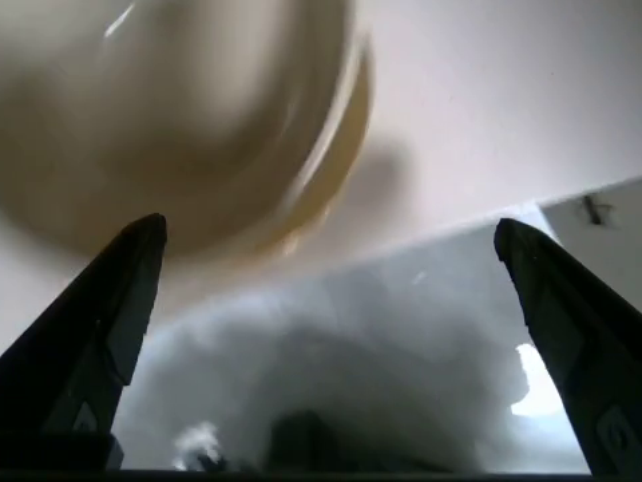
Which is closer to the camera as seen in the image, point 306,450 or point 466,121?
point 466,121

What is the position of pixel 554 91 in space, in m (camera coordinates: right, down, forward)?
(0.091, -0.058, 0.174)

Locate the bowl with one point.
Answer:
(145, 121)

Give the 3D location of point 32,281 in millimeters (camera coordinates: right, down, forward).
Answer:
(-148, 21, 217)

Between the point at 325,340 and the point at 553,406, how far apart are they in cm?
30.6

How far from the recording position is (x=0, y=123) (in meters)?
0.217

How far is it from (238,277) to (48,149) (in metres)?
0.120

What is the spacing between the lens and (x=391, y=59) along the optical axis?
0.589ft

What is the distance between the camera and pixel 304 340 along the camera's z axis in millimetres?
611

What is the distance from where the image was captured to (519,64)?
0.577ft

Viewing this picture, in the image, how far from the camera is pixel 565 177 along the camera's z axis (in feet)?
0.576

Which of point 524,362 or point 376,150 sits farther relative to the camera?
point 524,362

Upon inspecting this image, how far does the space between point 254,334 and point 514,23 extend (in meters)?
0.524

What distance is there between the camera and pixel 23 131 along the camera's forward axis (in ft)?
0.710

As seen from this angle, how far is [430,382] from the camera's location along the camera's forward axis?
593 millimetres

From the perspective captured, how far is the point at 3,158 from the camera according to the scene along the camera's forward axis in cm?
21.7

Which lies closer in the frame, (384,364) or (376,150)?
(376,150)

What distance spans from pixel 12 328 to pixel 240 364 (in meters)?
0.431
